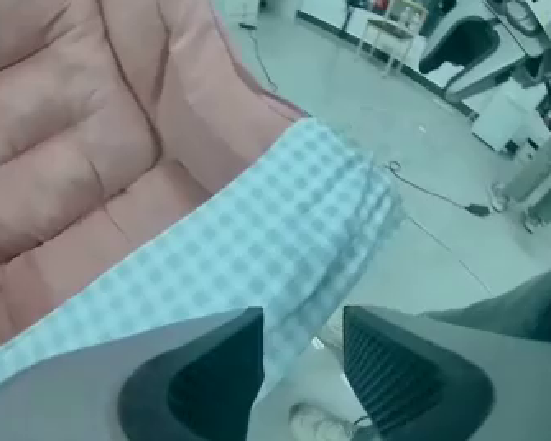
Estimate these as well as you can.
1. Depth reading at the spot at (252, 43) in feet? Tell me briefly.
6.1 feet from the camera.
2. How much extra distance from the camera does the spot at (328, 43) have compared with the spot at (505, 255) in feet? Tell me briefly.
It's 3.8 feet deeper.
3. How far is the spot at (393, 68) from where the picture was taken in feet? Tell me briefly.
Somewhere near 6.7 feet.
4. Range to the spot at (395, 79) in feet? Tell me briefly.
Depth: 6.4 feet.
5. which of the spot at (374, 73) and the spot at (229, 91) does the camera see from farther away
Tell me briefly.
The spot at (374, 73) is the more distant one.
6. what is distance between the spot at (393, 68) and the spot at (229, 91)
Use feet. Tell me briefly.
They're about 8.3 feet apart.
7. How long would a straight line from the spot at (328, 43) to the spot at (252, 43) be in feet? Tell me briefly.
About 2.9 feet, straight-line.
